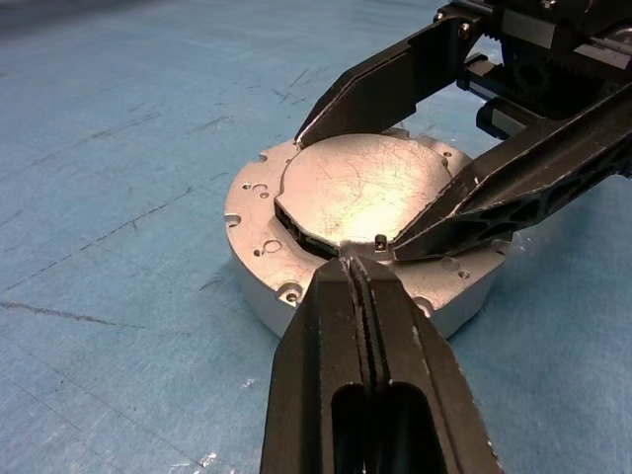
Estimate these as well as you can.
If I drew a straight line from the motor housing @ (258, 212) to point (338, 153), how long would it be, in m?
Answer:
It comes to 0.036 m.
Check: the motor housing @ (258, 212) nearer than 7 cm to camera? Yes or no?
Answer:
no
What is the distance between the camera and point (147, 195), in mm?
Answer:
191 mm from the camera.
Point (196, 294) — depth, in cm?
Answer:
14.7 cm from the camera.
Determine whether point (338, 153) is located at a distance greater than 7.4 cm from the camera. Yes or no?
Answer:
yes
